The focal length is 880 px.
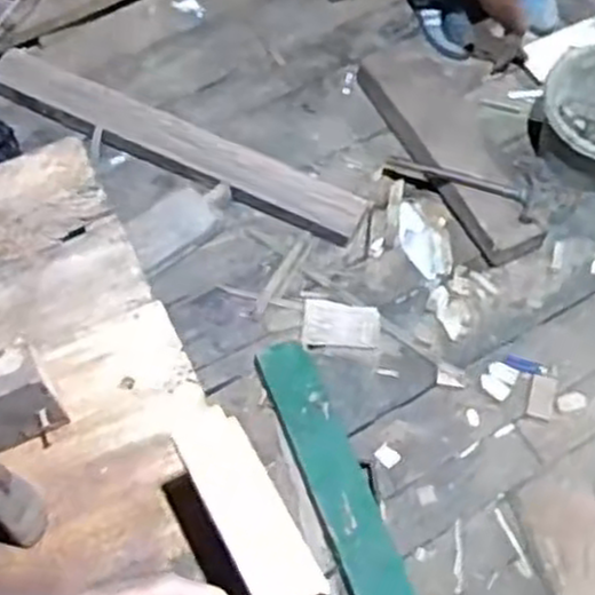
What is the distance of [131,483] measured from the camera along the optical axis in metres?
0.797

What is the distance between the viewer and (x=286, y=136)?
2.346m

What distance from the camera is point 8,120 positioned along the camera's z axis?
88.89 inches

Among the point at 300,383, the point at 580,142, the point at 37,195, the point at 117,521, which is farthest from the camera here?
the point at 580,142

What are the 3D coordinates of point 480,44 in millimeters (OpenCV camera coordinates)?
(509, -704, 2522)

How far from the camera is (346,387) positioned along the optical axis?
1951mm

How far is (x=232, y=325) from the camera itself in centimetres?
201.5

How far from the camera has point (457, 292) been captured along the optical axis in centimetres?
210.1

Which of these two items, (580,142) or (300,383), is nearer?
(300,383)

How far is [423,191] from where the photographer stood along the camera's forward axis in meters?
2.244

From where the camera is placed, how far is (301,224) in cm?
218.9

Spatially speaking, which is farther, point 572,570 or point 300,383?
point 300,383

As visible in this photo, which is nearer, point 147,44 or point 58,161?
point 58,161

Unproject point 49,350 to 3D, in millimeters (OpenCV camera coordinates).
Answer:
(-244, 53, 858)

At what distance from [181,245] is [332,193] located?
0.405m

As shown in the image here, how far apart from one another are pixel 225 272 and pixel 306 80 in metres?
0.672

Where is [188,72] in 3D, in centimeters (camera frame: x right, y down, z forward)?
(-29.8, -60.9, 243.7)

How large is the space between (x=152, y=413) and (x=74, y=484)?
9.7cm

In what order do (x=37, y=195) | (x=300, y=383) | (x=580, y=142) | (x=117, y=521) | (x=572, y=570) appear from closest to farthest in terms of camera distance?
(x=117, y=521) < (x=37, y=195) < (x=572, y=570) < (x=300, y=383) < (x=580, y=142)

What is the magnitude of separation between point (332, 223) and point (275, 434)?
58.5 centimetres

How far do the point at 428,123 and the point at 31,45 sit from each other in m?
1.094

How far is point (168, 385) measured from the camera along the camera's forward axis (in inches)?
32.98

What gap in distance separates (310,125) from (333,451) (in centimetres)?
94.5
